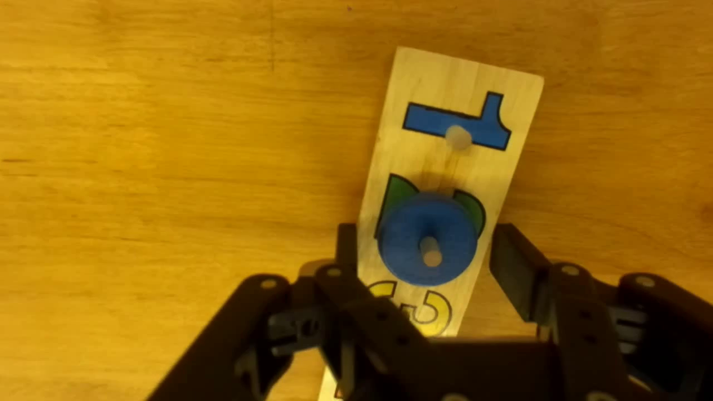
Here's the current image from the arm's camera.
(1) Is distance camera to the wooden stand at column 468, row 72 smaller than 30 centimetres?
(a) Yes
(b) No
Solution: a
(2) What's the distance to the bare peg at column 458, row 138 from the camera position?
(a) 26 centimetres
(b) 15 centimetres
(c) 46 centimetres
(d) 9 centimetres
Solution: b
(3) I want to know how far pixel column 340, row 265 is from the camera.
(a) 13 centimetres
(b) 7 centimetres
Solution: a
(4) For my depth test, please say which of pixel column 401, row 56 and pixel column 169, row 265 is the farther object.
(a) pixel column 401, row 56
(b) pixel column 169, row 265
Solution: b
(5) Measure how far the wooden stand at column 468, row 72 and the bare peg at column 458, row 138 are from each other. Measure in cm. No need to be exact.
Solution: 2 centimetres.
